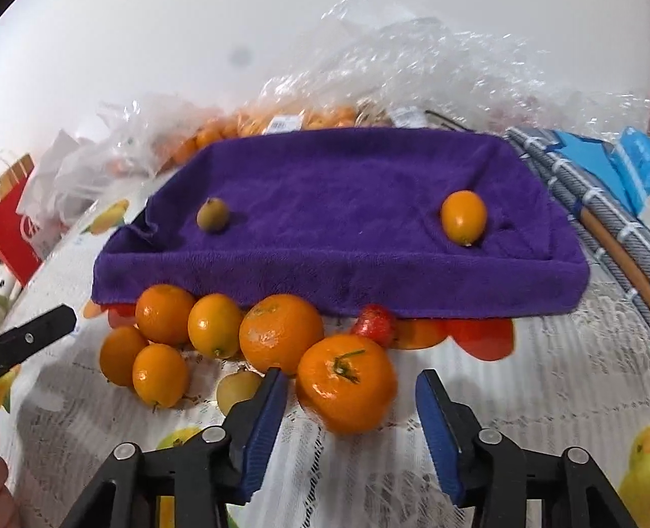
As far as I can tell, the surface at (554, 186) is 0.208 metres from the camera.
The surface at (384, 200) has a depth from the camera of 0.243 metres.
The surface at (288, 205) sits 0.258 metres from the camera.
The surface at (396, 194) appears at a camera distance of 0.249 metres.
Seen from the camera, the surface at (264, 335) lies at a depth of 0.134 metres.
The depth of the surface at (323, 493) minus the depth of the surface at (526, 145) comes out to -0.129 metres.
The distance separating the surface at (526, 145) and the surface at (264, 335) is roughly 0.276 metres.
